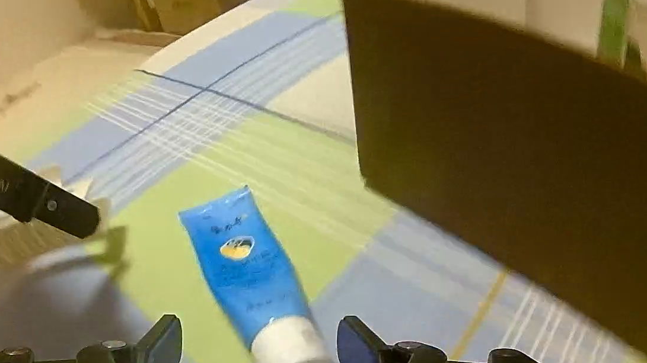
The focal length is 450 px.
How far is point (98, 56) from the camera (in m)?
1.33
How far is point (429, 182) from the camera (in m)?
0.20
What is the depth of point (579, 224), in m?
0.14
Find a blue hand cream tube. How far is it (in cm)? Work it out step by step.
Position in the image: (248, 270)
Opposite edges: (227, 314), (296, 276)
Size in pixels = sqrt((296 - 227)^2 + (314 - 276)^2) = 79 px
Actual size: about 2.7 cm
Distance = focal length * actual size / size in pixels = 450 * 2.7 / 79 = 15.4 cm
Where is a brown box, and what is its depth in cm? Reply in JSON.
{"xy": [590, 179], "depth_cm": 12.5}
